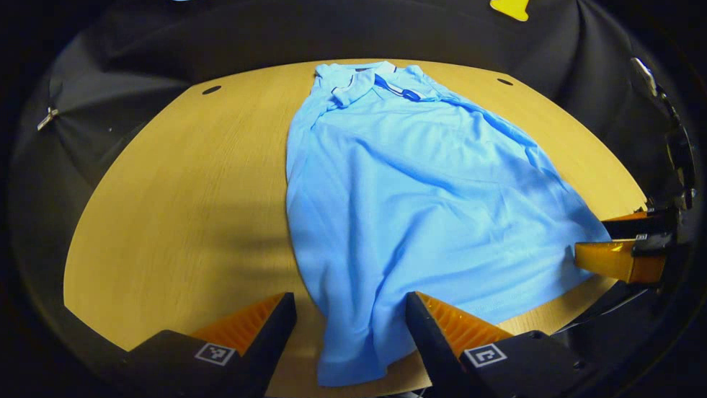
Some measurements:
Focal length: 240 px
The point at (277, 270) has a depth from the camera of 0.156 m.
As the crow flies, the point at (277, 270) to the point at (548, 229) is 0.241 m.
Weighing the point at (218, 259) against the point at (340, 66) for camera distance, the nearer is the point at (218, 259).
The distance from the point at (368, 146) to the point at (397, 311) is 0.185 m.
